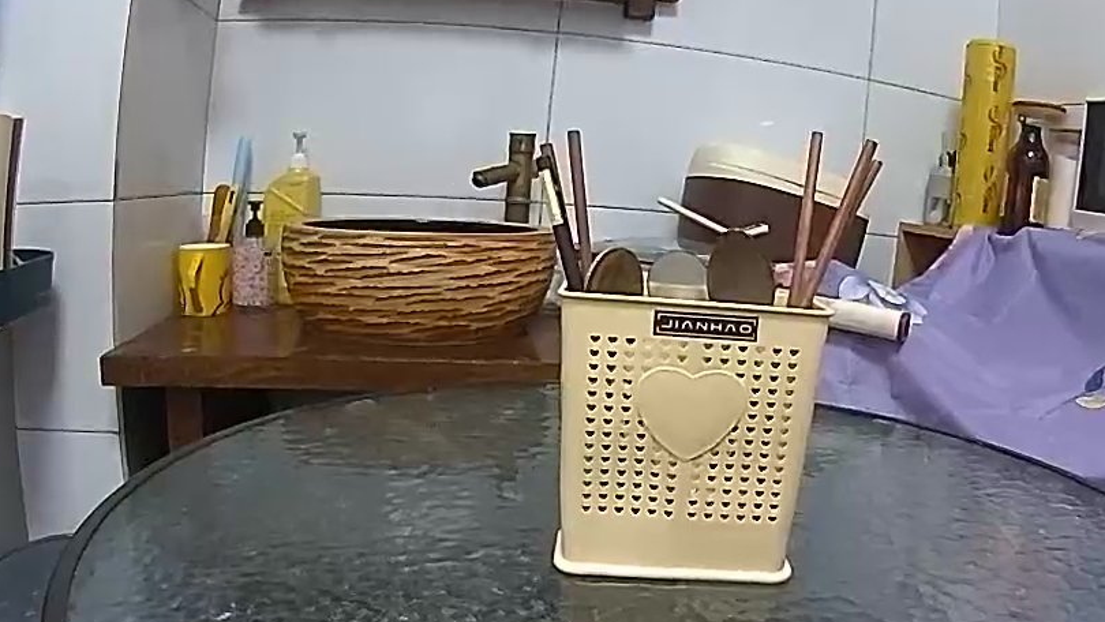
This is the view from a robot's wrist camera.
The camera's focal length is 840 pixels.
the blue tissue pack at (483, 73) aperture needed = Blue tissue pack not found.
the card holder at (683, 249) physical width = Not visible.
